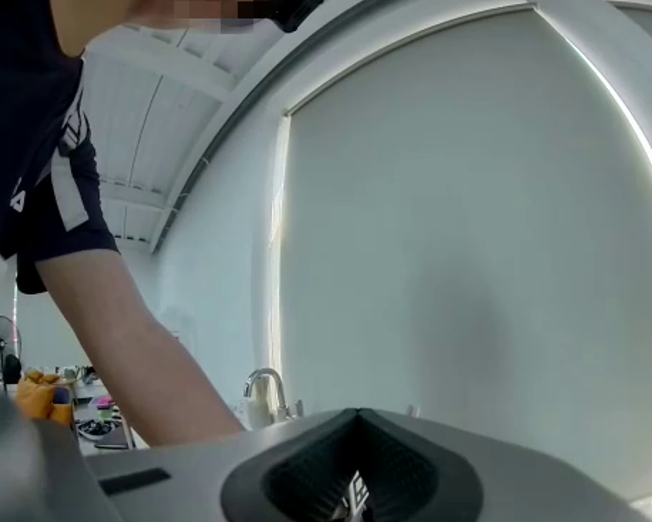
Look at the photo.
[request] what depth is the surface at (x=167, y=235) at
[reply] 3.204 m.
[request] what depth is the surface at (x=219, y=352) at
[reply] 1.200 m.
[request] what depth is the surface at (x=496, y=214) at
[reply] 0.522 m.
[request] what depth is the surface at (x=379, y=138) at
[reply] 0.869 m.
